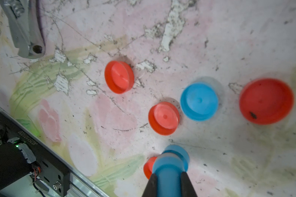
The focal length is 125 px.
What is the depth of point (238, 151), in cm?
9.5
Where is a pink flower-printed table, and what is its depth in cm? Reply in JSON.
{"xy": [279, 183], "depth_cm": 9.1}
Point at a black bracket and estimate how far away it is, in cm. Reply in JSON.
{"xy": [48, 169], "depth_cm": 21.5}
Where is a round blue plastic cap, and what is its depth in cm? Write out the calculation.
Location: (199, 101)
Edge pixels: (190, 85), (208, 119)
Size in pixels = sqrt((208 - 190)^2 + (119 - 85)^2) = 38 px
True size: about 2.7 cm
Distance from the camera = focal length * true size / size in pixels = 125 * 2.7 / 38 = 8.9 cm
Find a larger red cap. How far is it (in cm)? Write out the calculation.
Location: (266, 101)
Edge pixels: (266, 78), (266, 124)
Size in pixels = 124 - 78 = 46 px
True size: about 2.7 cm
Distance from the camera = focal length * true size / size in pixels = 125 * 2.7 / 46 = 7.3 cm
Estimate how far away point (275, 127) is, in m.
0.082
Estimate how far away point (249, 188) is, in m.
0.101
